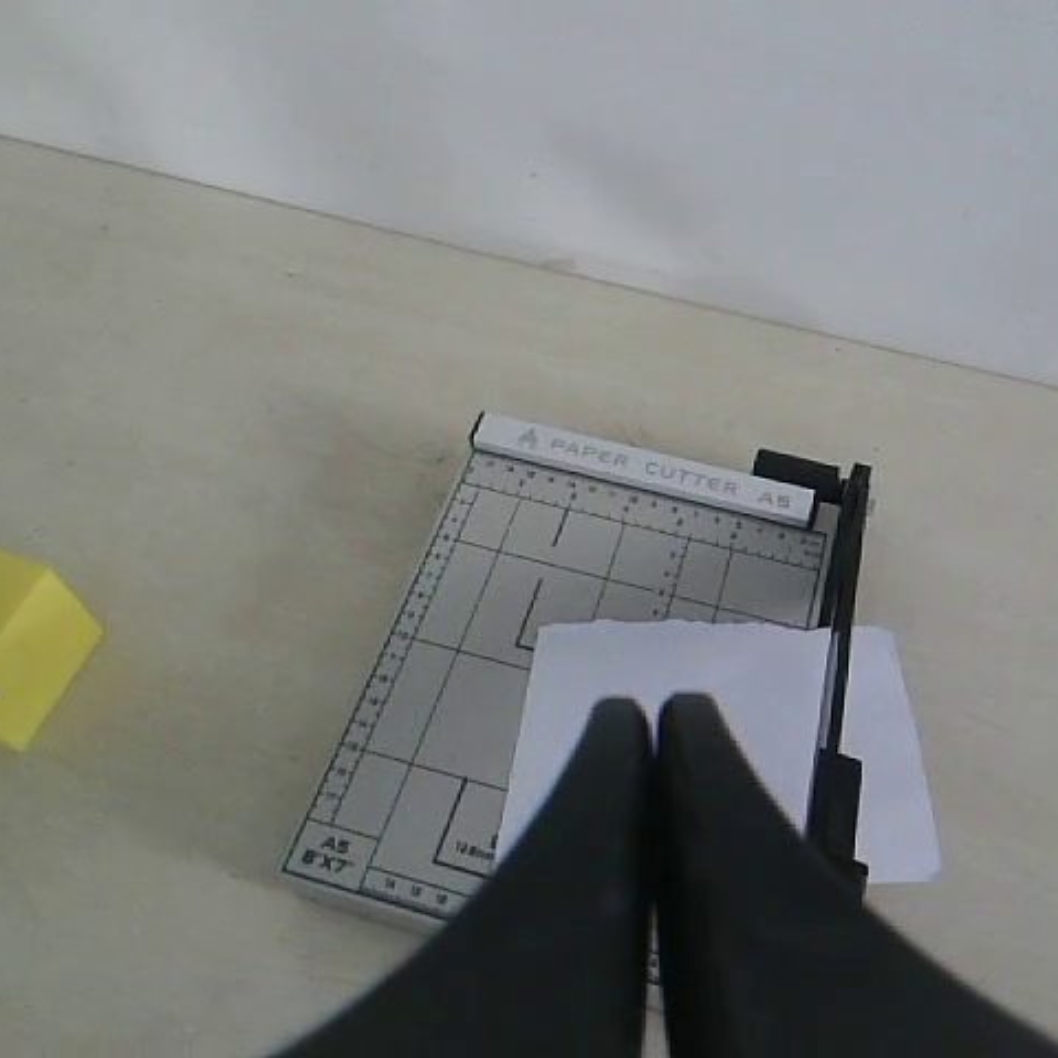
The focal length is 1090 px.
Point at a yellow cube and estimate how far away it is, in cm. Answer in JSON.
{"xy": [25, 633], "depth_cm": 45.2}
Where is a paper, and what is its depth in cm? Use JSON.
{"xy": [763, 671], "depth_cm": 45.7}
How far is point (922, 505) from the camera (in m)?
0.55
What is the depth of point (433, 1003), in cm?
6.5
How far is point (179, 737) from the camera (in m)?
0.47
